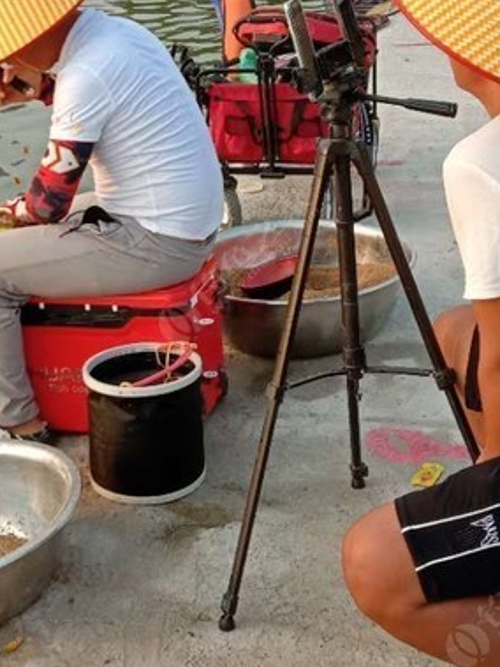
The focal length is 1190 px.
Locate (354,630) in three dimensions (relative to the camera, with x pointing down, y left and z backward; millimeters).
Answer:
(708, -249, -2896)

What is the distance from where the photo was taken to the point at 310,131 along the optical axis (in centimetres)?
539

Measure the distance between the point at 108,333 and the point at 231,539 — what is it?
2.55 ft

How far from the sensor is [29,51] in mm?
3353

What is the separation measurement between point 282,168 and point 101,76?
2.14 metres

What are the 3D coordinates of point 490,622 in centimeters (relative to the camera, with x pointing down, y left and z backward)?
(55, -46, -231)

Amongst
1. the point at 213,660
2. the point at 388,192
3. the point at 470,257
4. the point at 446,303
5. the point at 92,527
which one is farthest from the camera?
the point at 388,192

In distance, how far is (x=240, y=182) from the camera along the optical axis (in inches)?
242

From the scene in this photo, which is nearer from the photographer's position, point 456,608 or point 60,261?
point 456,608

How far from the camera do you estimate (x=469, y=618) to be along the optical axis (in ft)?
7.55

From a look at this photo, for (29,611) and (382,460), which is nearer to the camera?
(29,611)

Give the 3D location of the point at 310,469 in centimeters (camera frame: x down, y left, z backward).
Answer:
(40, -18, -357)

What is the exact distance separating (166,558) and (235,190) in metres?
2.72

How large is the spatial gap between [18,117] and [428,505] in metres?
7.36

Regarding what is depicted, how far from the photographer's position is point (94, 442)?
341 centimetres

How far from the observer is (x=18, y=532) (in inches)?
128

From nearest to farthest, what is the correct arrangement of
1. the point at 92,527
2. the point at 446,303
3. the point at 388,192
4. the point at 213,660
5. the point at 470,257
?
1. the point at 470,257
2. the point at 213,660
3. the point at 92,527
4. the point at 446,303
5. the point at 388,192

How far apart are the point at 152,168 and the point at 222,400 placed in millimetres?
878

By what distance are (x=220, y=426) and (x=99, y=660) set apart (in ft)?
3.70

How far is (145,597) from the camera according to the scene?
119 inches

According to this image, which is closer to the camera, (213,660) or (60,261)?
(213,660)

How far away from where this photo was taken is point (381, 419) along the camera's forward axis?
3.81 meters

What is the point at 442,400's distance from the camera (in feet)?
12.9
